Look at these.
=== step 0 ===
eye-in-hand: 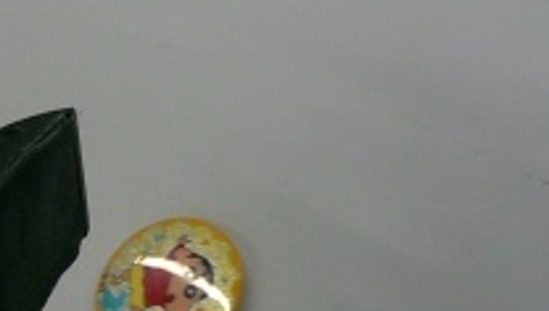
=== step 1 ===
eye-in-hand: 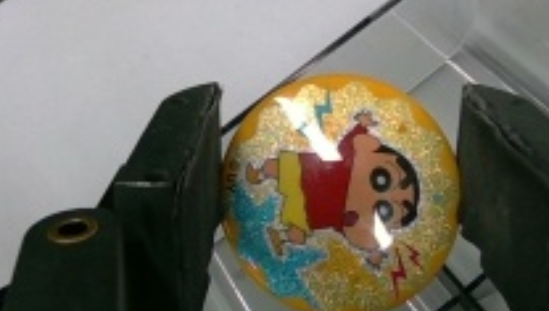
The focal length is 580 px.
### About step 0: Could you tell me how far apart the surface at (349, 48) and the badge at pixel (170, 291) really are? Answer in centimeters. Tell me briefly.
approx 11.5 cm

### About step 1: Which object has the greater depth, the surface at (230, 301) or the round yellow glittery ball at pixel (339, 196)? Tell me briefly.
the surface at (230, 301)

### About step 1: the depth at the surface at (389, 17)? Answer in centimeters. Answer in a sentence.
I'd say 14.3 cm.

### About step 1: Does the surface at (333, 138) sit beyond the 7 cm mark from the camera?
yes

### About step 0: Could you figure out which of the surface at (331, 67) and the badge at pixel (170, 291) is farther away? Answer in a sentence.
The surface at (331, 67) is further.

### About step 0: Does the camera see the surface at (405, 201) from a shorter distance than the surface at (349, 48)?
yes

